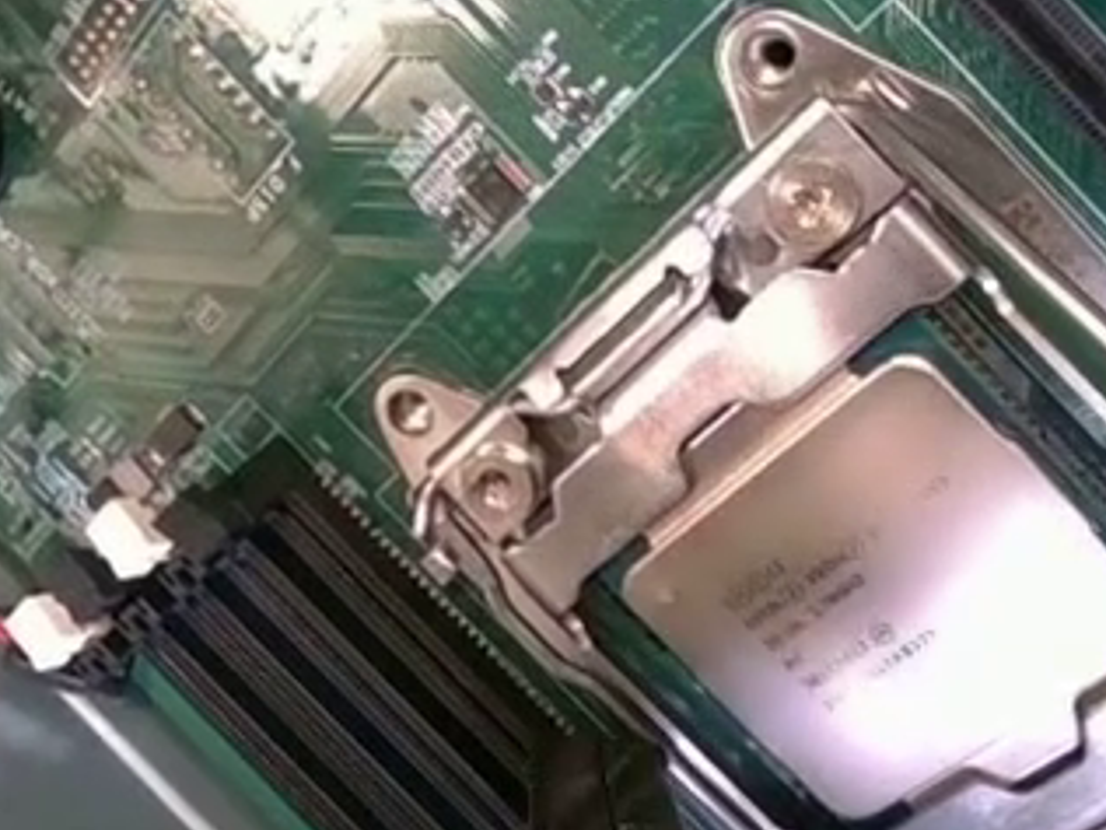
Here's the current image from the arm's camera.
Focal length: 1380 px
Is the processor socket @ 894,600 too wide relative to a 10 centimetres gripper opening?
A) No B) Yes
A

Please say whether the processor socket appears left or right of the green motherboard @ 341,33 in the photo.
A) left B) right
B

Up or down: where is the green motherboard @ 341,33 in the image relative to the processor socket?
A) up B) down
A

